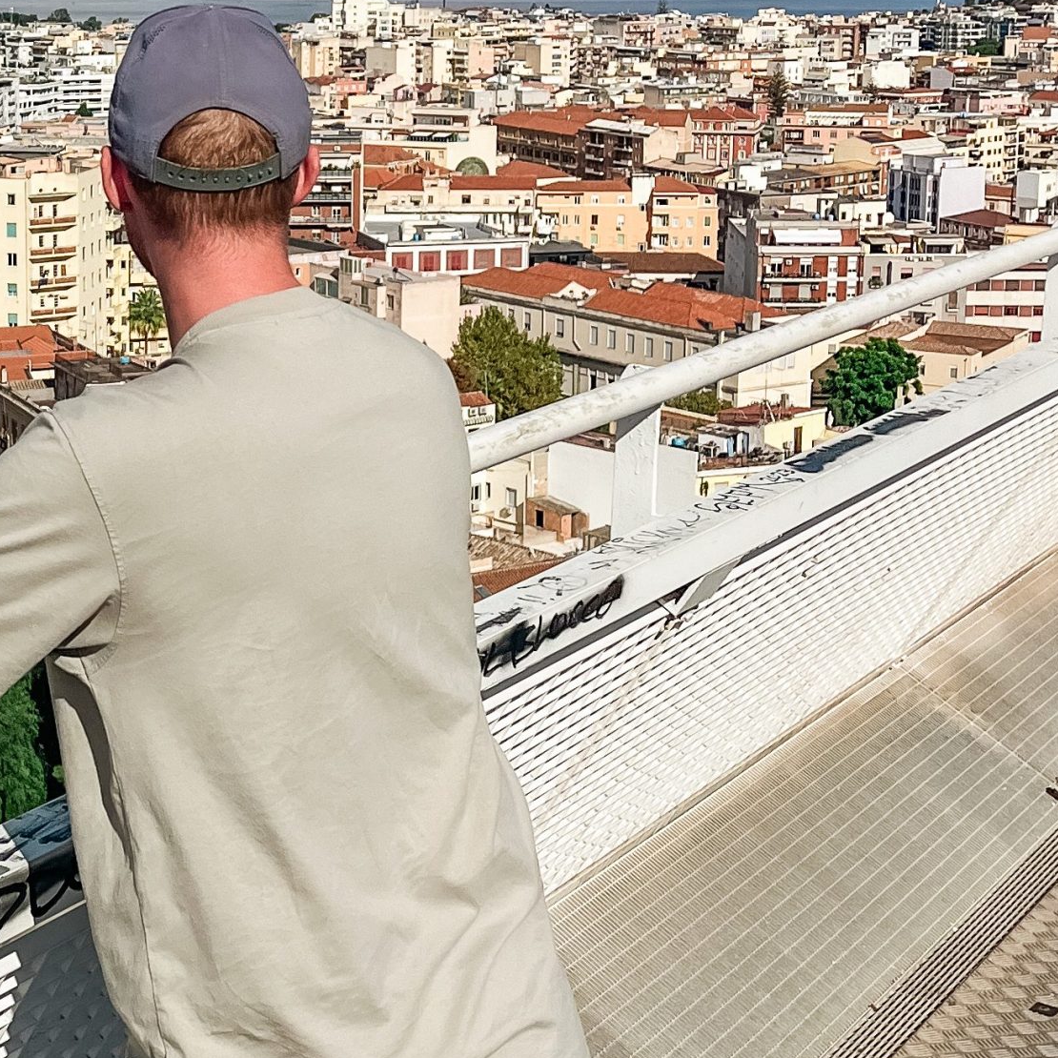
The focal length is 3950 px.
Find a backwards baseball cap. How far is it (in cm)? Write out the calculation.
Position in the image: (207, 84)
Endpoints: (111, 81), (305, 106)
Apparent span = √((305 - 111)² + (106 - 81)²) = 196 px
Actual span ≈ 16.8 cm
Depth = focal length · actual span / apparent span = 3950 · 16.8 / 196 = 338.6 cm
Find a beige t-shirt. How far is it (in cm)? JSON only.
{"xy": [268, 760], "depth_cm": 340.6}
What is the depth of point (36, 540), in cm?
339.3
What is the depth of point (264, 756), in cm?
340.6
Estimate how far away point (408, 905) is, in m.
3.417
